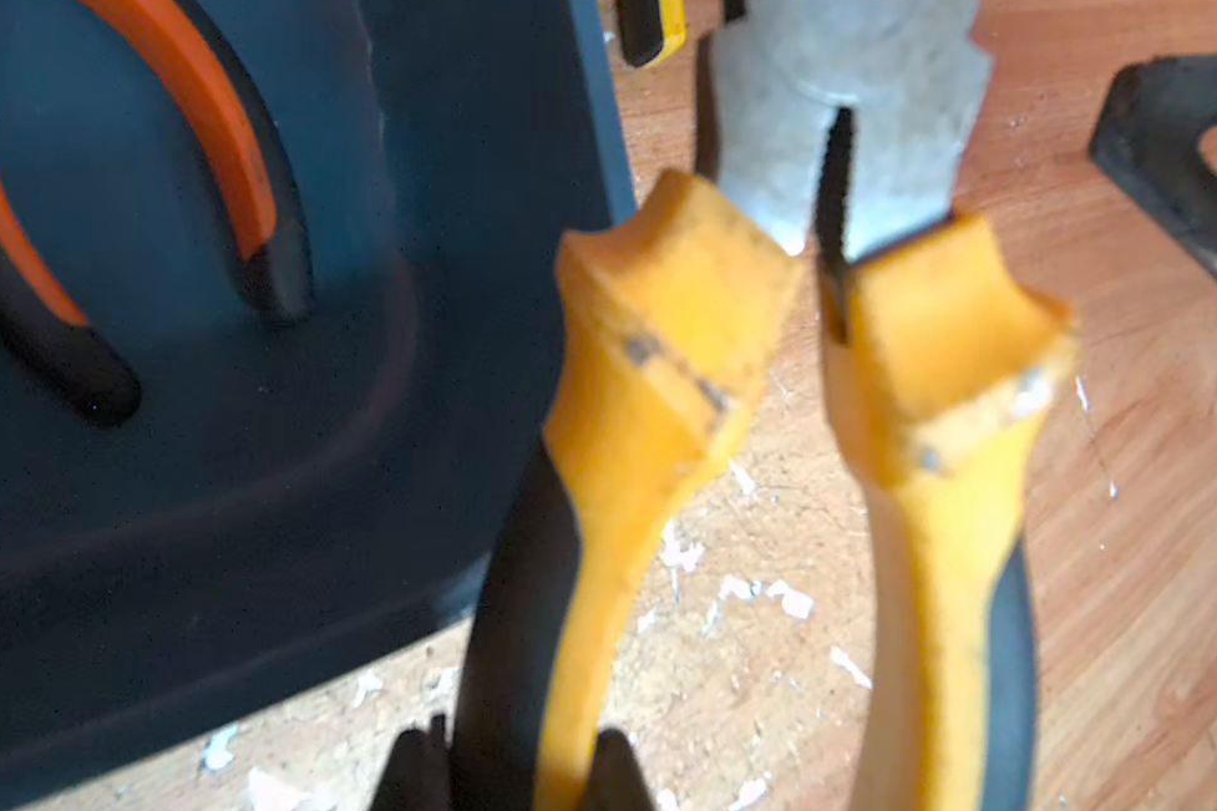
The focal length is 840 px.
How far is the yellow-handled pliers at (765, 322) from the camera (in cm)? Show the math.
Actual size ≈ 4.3 cm
Edge pixels: (563, 301), (1073, 356)
Size in the image = √((1073 − 563)² + (356 − 301)²) = 513 px
Distance = focal length × actual size ÷ size in the image = 840 × 4.3 ÷ 513 = 7.0 cm
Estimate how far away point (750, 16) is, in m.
0.071
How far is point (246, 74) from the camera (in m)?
0.157
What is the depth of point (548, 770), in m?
0.073
